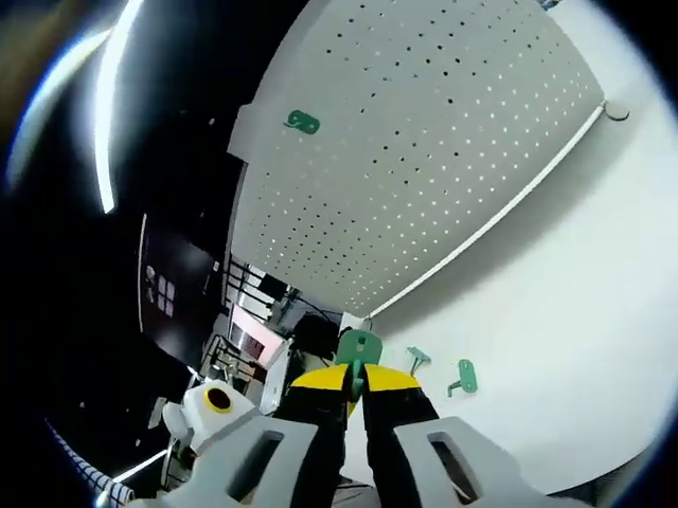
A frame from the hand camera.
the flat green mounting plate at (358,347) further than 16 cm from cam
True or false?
false
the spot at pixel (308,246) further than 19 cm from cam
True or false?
true
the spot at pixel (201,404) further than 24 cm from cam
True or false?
false
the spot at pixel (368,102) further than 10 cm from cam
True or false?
true
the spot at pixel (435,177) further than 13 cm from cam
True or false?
true
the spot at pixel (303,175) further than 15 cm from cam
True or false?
true
